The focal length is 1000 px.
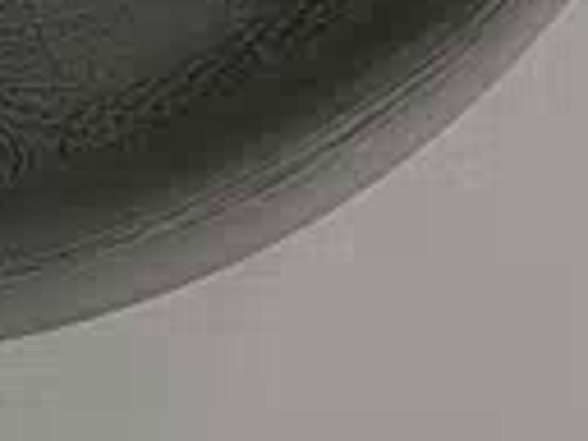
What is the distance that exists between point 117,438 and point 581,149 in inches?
6.32

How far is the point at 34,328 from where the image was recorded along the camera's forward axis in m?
0.126

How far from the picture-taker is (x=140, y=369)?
0.291 meters

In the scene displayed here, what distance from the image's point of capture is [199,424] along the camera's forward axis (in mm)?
291

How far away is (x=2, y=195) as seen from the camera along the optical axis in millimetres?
143

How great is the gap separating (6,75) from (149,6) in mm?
23

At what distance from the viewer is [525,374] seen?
29.1 centimetres

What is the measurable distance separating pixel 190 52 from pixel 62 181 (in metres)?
0.027

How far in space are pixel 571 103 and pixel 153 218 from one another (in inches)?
7.75

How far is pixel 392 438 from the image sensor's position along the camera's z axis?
11.48 inches

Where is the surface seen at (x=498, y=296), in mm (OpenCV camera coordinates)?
(60, 23, 291)

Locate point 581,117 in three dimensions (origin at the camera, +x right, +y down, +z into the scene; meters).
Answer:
(0.083, -0.029, 0.290)

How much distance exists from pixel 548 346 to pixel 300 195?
184 millimetres

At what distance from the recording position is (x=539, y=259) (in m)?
0.291

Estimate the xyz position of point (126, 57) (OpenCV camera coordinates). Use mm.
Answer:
(-24, -23, 148)

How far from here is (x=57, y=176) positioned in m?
0.142

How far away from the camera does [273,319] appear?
0.291 metres
